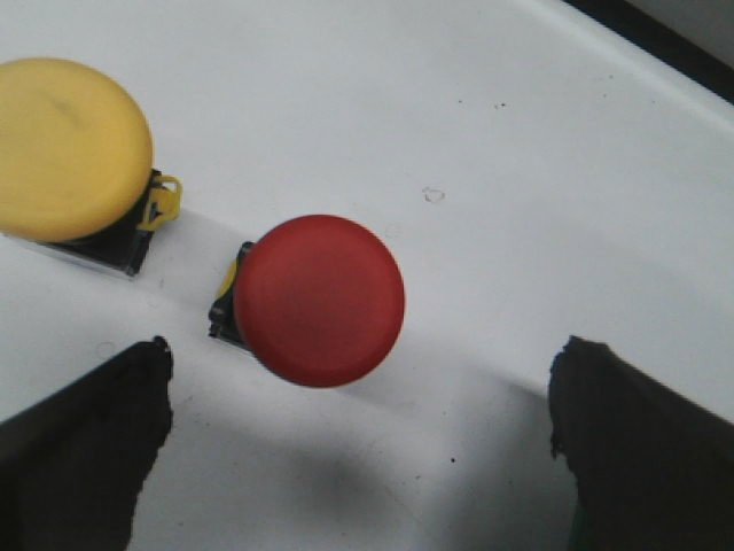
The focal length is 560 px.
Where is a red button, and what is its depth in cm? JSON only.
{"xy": [319, 295], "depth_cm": 12.3}
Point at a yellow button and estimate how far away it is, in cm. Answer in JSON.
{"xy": [75, 134], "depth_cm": 11.4}
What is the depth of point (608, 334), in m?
0.233
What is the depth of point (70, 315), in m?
0.174
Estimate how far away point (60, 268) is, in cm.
17.6
